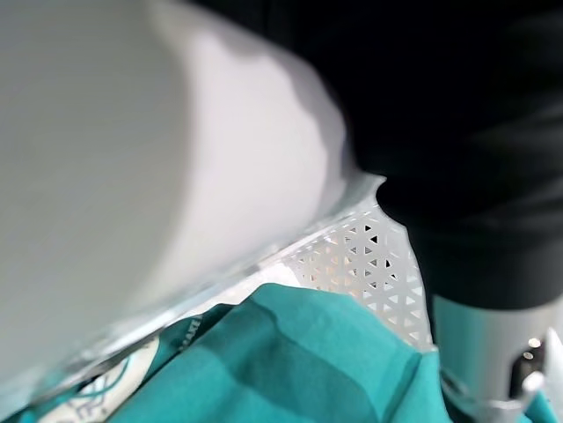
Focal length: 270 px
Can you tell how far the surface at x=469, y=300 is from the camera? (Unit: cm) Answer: 6.2cm.
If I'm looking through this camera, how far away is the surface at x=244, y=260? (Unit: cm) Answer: 7.2cm.
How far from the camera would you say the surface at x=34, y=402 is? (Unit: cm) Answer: 10.4cm.
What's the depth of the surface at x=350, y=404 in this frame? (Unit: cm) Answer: 11.7cm.
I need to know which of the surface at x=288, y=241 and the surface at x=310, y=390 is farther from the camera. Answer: The surface at x=310, y=390.
